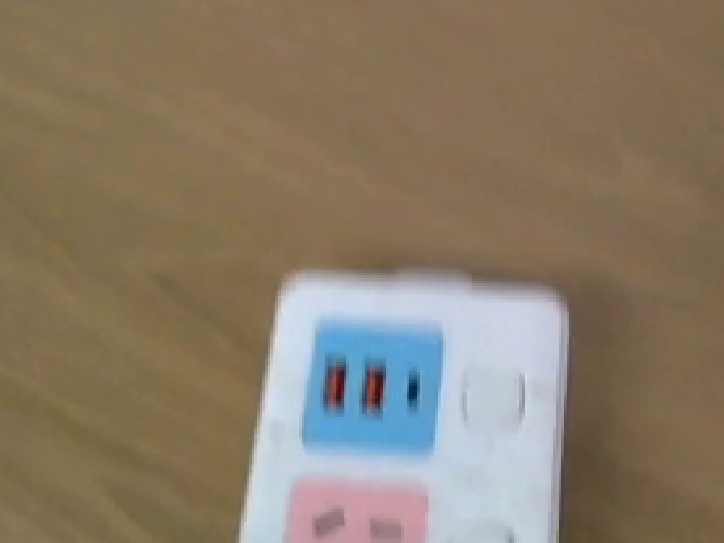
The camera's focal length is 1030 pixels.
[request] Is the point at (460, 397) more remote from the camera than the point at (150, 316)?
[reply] Nope
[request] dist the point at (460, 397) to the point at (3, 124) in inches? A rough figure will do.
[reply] ~7 inches
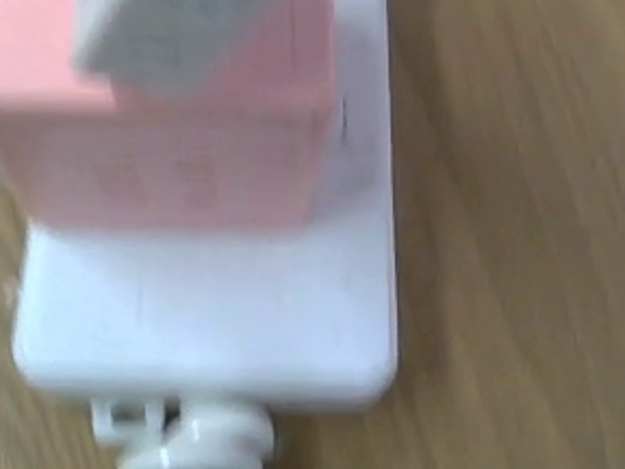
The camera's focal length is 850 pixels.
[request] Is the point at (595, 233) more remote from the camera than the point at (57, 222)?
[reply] Yep
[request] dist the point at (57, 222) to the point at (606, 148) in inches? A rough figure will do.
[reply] ~6 inches
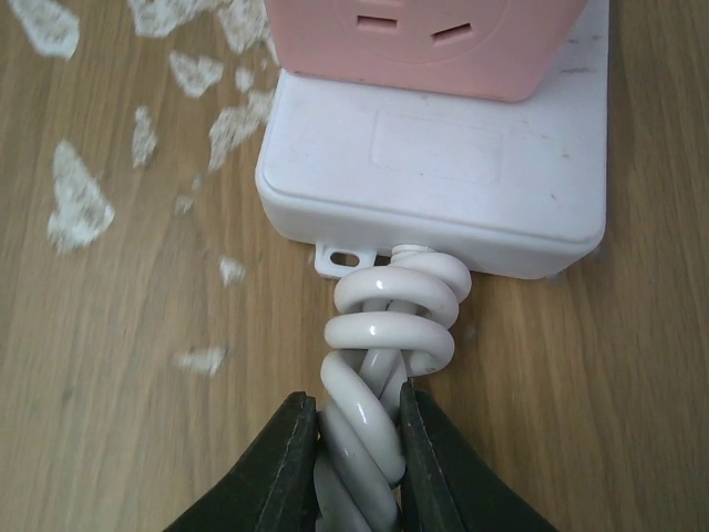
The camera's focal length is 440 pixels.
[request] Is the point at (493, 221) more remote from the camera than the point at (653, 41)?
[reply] Nope
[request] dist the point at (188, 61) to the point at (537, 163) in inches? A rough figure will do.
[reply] ~4 inches
